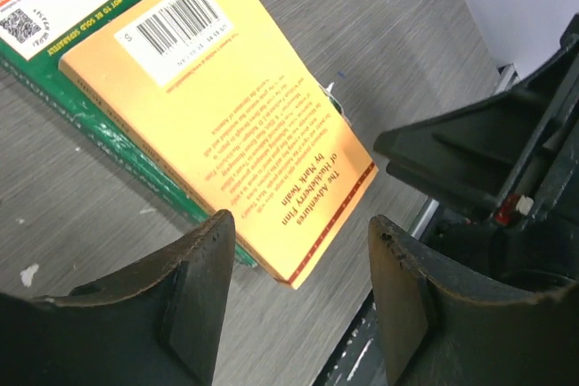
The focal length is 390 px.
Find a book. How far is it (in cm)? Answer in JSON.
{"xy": [189, 69], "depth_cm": 20.4}
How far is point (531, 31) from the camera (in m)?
0.48
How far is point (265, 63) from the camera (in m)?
0.23
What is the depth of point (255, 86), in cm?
22.7
